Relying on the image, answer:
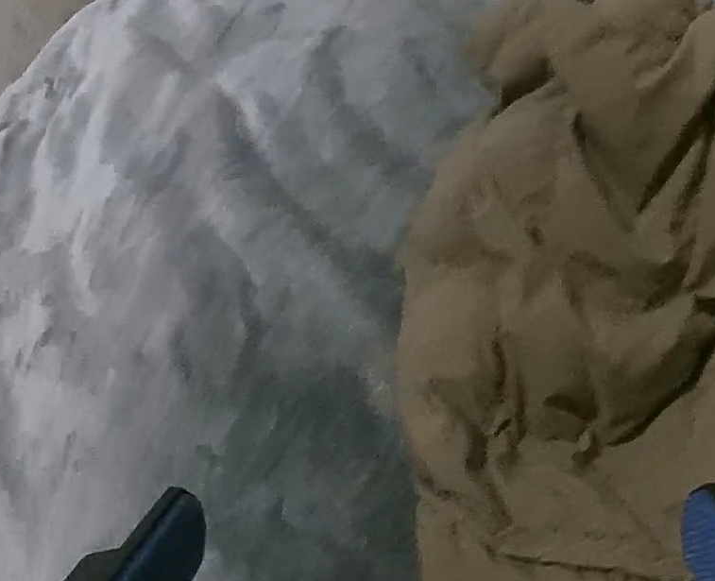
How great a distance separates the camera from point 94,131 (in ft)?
1.498

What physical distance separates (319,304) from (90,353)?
134 mm

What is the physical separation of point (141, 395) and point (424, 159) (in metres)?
0.218

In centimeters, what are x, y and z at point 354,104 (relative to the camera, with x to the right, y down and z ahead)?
(-0.5, -13.4, 40.5)

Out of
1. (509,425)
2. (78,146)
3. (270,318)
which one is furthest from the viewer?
(78,146)

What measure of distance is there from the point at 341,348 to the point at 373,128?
17.4 centimetres

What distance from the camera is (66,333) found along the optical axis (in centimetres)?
31.4

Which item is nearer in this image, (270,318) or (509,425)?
(509,425)

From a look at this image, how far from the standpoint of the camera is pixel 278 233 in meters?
0.331

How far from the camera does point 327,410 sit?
0.259 meters

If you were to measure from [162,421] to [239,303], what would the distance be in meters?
0.074

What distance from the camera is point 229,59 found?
1.566 ft

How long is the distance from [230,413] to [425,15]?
1.291ft

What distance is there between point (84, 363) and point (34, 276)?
104mm

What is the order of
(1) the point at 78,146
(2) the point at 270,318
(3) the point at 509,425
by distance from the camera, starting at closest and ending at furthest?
(3) the point at 509,425, (2) the point at 270,318, (1) the point at 78,146

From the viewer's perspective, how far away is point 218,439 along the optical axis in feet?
0.838

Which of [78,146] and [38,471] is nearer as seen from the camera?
[38,471]

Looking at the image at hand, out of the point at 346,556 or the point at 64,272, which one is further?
the point at 64,272

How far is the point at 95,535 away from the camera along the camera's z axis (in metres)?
0.233

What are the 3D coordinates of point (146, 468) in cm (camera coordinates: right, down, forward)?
(-10.1, 8.0, 25.1)

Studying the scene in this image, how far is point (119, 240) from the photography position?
356mm

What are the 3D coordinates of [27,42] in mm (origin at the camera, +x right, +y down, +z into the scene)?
(-868, -651, 1233)

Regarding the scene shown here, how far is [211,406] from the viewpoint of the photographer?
0.266m
